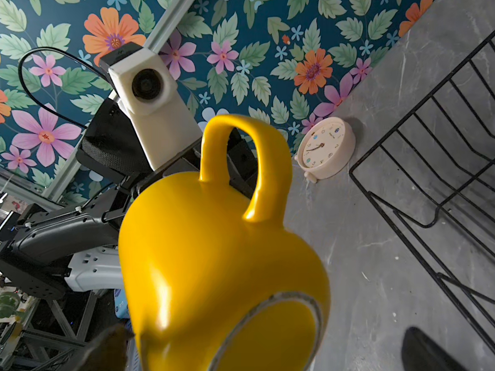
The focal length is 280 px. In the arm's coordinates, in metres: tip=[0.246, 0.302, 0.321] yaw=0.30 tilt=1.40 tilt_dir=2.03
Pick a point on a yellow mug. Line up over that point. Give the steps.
Yellow mug: at (228, 284)
Where the gripper would land: (256, 340)
Error right in the image ≈ 0.003 m
Error up in the image ≈ 0.011 m
Image right, in the arm's axes = (cos(yaw), sin(yaw)) = (cos(0.30), sin(0.30)) = (0.955, 0.296)
Image up, in the arm's axes = (-sin(yaw), cos(yaw)) = (-0.296, 0.955)
Move = error right × image right + error up × image up = 0.003 × (0.955, 0.296) + 0.011 × (-0.296, 0.955) = (0.000, 0.011) m
Goal = tip + move = (0.246, 0.302) + (0.000, 0.011) = (0.246, 0.313) m
Distance to move = √(0.000² + 0.011²) = 0.011 m
Lined up before the move (within 0.02 m)? 0.011 < 0.02, so yes
